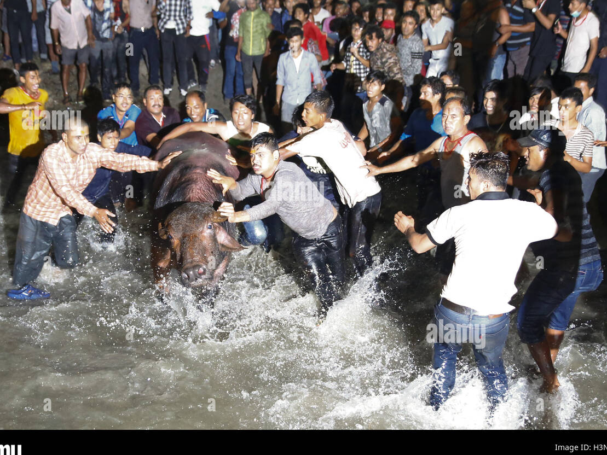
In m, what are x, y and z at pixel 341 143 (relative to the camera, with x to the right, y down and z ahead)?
(0.39, -0.87, 5.64)

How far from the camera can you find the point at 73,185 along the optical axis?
5.77m

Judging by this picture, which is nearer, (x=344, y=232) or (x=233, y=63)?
(x=344, y=232)

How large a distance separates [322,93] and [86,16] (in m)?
6.20

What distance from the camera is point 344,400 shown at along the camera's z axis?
190 inches

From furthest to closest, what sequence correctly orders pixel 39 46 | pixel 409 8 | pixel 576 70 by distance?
pixel 39 46, pixel 409 8, pixel 576 70

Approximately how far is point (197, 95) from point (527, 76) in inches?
197

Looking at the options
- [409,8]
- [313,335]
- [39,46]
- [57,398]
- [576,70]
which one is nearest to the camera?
[57,398]

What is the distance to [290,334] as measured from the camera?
5719 mm

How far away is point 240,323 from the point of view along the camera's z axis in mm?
5869

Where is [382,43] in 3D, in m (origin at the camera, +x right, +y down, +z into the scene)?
(1.14, -2.66, 7.88)

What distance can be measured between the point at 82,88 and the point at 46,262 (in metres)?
5.02

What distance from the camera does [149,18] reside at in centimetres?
1025

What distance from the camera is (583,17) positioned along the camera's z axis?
749cm

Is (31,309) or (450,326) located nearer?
(450,326)

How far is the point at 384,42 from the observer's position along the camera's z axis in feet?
25.9

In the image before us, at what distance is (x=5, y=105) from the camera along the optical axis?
7.05m

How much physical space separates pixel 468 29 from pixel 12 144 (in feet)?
23.3

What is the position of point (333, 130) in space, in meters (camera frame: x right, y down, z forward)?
(0.30, -1.00, 5.64)

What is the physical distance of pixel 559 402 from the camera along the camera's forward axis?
15.5 ft

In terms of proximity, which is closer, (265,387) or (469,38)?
(265,387)

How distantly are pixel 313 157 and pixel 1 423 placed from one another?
3933 mm

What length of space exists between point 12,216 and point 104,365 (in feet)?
12.9
